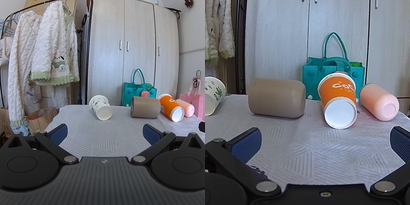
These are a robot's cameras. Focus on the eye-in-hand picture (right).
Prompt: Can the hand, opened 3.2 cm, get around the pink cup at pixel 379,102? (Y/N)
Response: N

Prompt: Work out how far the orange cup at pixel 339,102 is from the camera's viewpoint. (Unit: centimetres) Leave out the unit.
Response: 34.7

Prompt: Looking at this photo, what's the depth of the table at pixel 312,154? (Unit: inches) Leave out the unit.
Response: 10.5

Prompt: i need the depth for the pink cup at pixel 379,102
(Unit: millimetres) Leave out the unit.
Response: 390

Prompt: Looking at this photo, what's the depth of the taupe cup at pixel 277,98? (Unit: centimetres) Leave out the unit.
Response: 36.6

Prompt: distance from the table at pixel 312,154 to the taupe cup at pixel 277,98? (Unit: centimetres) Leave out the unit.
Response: 14.1

